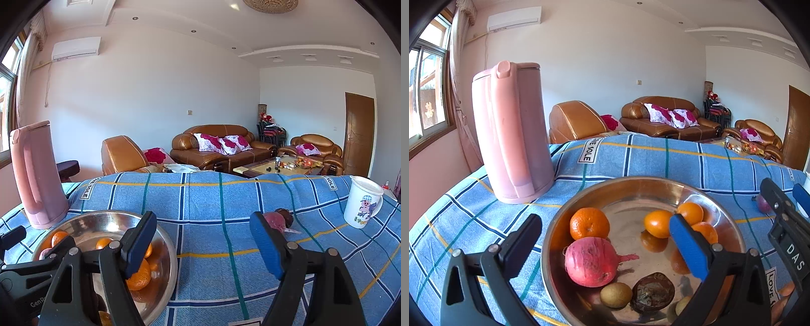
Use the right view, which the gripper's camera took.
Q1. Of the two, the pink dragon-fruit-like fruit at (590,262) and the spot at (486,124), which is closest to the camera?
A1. The pink dragon-fruit-like fruit at (590,262).

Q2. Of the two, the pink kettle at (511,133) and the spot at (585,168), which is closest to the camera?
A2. The pink kettle at (511,133).

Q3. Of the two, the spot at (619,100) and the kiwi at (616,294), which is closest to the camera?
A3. The kiwi at (616,294).

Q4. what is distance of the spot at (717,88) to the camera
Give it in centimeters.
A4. Approx. 293 cm.

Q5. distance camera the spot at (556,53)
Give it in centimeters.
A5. Approx. 167 cm.

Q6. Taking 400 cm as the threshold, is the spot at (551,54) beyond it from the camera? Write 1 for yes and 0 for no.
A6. 0

